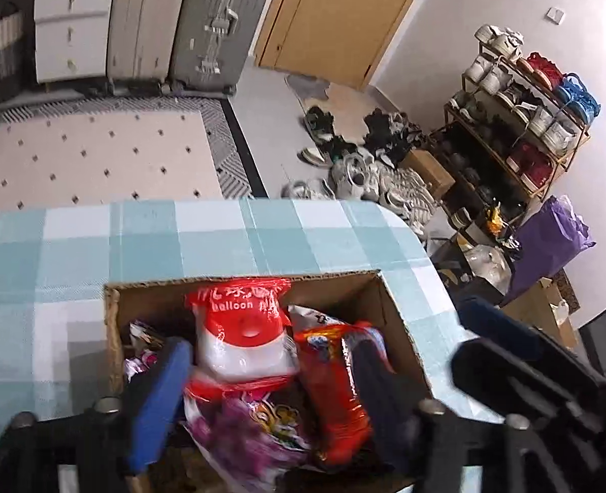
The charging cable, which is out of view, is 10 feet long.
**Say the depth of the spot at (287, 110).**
approx. 1.67 m

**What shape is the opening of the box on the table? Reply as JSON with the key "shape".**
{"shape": "rectangular"}

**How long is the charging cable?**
The charging cable is 10 feet long.

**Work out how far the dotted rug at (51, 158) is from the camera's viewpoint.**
approx. 0.87 m

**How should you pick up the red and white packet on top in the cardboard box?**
Grip it gently and lift it straight up so that the soft wrapper doesn't get crushed or torn.

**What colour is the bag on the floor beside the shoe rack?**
Purple

